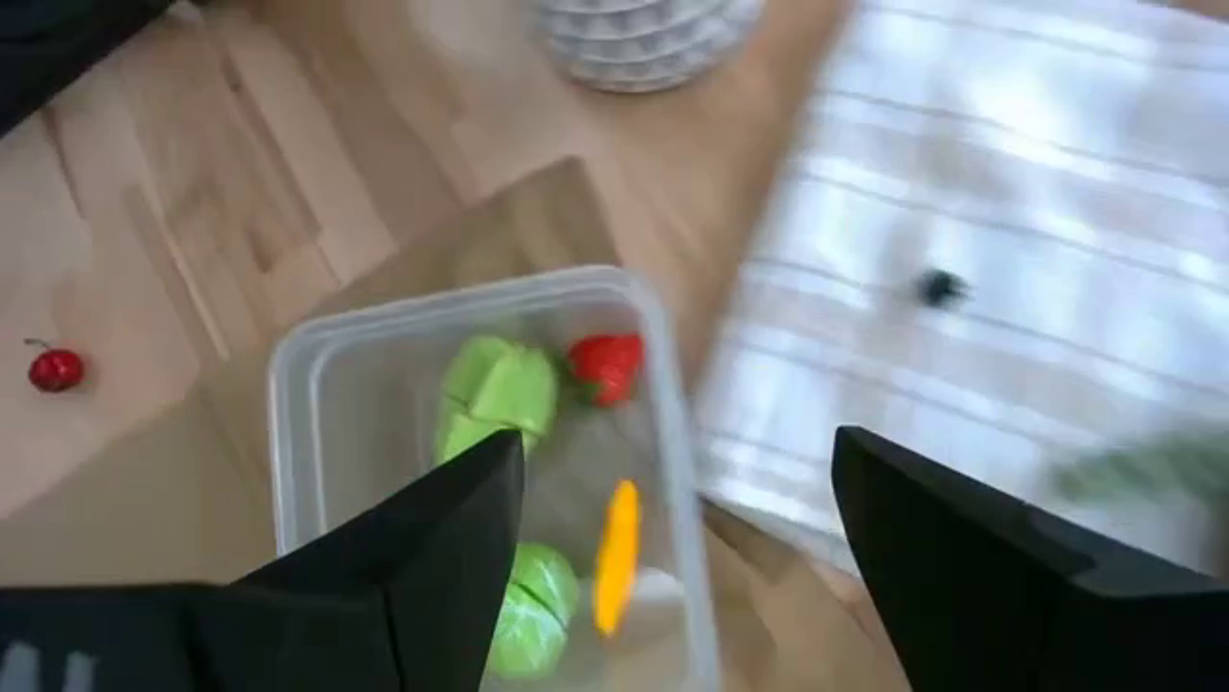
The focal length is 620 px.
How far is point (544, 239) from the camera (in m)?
0.312
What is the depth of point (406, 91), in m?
0.335
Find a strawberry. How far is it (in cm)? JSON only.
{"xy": [607, 354], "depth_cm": 26.5}
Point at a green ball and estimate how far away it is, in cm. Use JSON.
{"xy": [544, 589], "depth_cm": 24.9}
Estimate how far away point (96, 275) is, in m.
0.362
